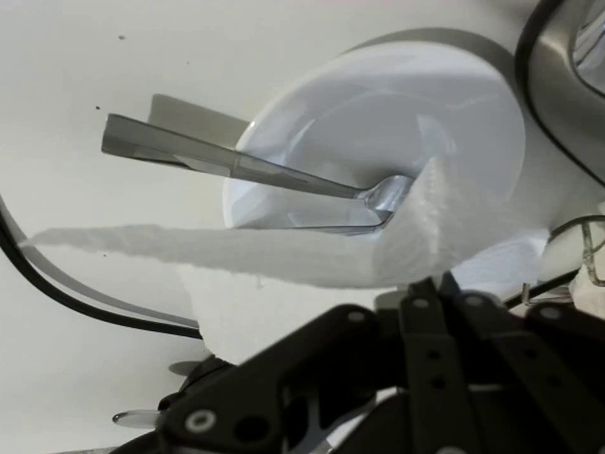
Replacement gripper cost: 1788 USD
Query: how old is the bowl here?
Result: Can't tell its age from a photo.
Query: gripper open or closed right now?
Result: Looks closed, pinching something thin
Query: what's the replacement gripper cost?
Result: 1788 USD
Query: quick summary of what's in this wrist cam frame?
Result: A black gripper is holding a white tissue or cloth over a white bowl with metal cutlery in it, on a white surface with black cables around.
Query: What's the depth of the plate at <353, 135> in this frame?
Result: about 23.4 centimeters
